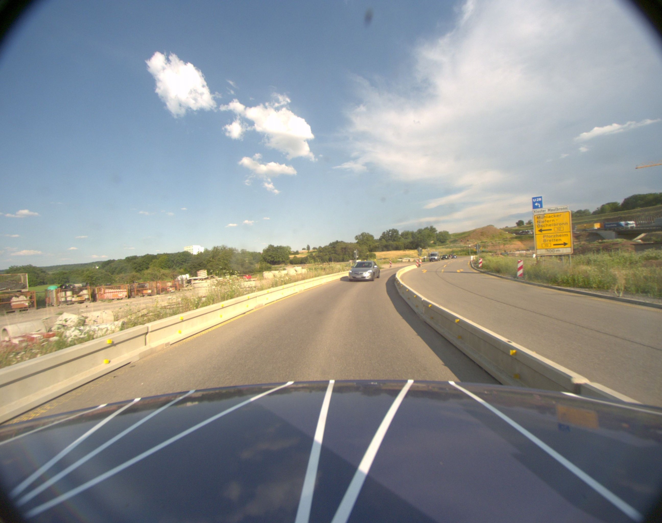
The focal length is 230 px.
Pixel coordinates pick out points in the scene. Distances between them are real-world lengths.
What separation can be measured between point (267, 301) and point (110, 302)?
474 inches

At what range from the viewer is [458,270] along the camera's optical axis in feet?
83.1

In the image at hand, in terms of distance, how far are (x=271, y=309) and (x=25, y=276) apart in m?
14.8

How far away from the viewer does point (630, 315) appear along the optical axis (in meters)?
6.46

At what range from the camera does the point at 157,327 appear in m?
5.58

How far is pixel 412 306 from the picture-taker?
24.0 feet

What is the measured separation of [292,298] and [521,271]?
14184 mm

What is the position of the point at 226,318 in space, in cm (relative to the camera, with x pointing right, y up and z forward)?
(-283, -145, 624)

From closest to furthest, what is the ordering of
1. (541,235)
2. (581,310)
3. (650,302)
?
(581,310), (650,302), (541,235)

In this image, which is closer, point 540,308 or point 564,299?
point 540,308

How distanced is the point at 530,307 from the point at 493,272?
14541mm

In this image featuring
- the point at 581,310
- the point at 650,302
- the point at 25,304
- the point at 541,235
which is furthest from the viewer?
the point at 541,235

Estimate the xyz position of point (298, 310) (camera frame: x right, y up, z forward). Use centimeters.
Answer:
(-116, -157, 787)

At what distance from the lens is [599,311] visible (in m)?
6.95

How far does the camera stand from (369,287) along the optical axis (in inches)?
534

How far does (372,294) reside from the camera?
10.8 meters

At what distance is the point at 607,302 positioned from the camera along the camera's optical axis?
26.5 ft

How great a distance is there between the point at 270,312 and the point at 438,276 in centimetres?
1596

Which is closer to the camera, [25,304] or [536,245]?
[25,304]

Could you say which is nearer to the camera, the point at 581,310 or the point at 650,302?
the point at 581,310

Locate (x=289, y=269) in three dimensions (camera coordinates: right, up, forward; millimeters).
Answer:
(-6089, -744, 32914)

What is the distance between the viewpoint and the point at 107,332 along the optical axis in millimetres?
5605

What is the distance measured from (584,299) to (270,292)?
11.9 m
